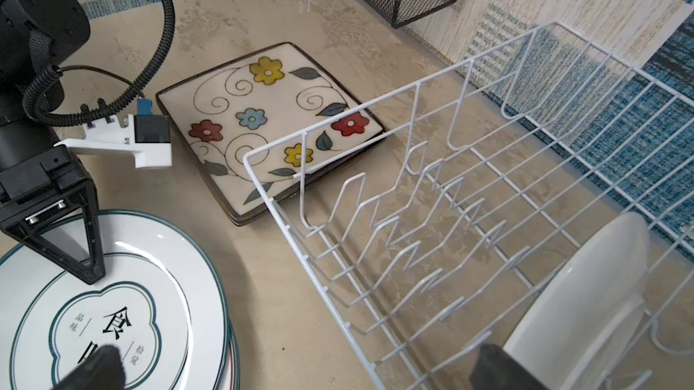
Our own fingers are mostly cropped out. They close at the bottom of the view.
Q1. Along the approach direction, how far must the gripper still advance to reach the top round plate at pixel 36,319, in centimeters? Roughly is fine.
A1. 16 cm.

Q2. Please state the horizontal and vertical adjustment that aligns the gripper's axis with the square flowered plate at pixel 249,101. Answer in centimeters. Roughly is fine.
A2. 7 cm left and 5 cm down.

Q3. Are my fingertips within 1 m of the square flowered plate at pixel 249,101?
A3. Yes.

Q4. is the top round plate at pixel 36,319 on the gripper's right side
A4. No.

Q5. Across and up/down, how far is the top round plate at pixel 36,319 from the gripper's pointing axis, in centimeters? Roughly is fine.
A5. 23 cm left and 16 cm down.

